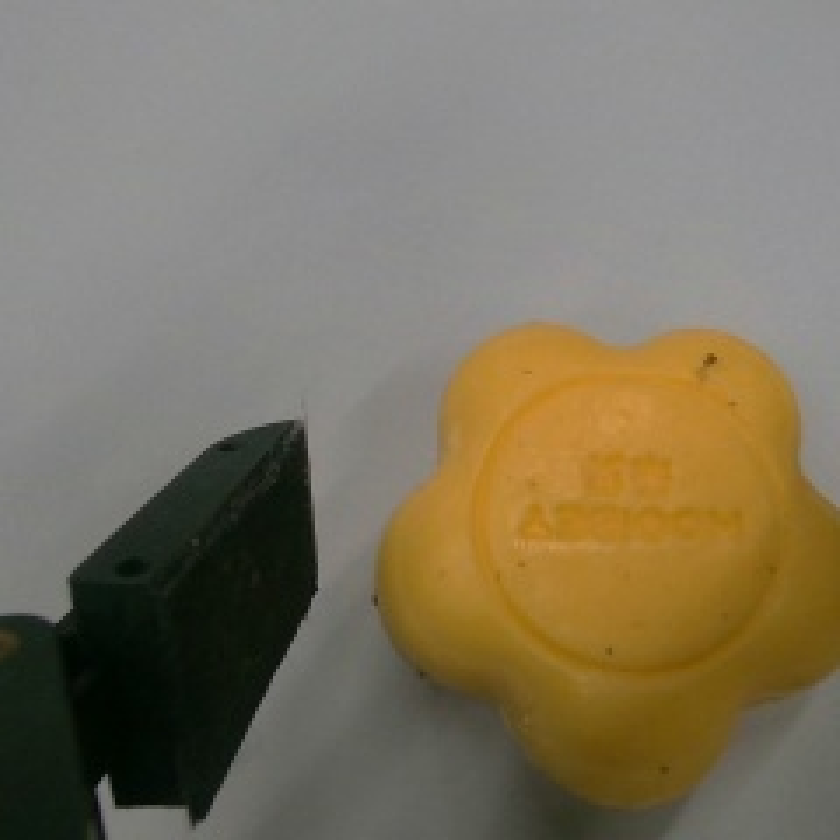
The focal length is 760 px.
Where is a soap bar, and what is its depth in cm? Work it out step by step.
Pixel: (628, 586)
Edge pixels: (455, 374), (776, 696)
Span in the image = √((776 - 455)² + (696 - 374)²) = 455 px
Physical span ≈ 5.9 cm
Depth = focal length × physical span / span in the image = 760 × 5.9 / 455 = 9.9 cm
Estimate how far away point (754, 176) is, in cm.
15.7
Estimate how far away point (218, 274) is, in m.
0.147
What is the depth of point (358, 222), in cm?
15.2
